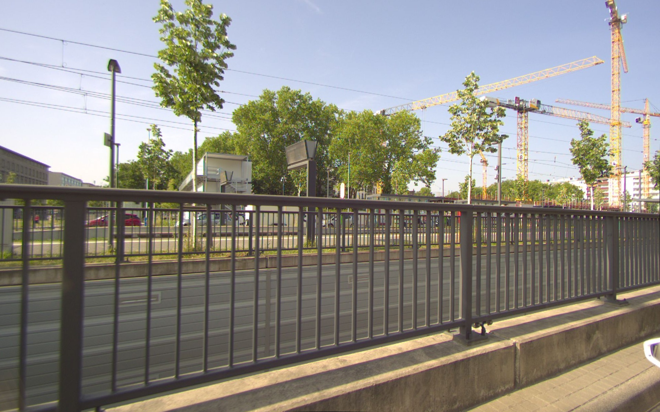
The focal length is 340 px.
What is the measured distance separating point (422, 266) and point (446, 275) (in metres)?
1.08

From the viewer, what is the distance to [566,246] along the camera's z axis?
3.38 meters

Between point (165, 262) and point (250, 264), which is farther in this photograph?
point (250, 264)

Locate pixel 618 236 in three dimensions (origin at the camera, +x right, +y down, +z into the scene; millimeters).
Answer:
(3394, 323, 4023)

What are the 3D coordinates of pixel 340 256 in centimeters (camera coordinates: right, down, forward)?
(19, 117, 864)

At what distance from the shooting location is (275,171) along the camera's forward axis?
5530 centimetres

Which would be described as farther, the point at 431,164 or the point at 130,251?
the point at 431,164

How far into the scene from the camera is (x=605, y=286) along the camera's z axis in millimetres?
3829

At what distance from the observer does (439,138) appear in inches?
540

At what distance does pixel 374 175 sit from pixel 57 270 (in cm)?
4592

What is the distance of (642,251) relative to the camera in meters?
4.40

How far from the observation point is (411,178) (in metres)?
49.8

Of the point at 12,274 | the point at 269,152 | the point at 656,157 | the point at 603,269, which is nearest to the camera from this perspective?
the point at 603,269

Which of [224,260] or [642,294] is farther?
[224,260]

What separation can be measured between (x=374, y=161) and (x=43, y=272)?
49.0 metres

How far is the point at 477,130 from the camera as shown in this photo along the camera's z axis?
12.3 meters

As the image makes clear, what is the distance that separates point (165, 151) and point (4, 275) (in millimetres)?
17828

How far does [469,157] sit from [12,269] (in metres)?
13.4

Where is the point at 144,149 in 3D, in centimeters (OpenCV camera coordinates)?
(-1185, -357, 2128)

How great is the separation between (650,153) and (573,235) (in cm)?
2888

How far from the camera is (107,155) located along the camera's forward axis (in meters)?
8.25

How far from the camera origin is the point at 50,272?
5.74 m

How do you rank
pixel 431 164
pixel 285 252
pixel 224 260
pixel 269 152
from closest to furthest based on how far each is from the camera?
pixel 224 260 < pixel 285 252 < pixel 431 164 < pixel 269 152
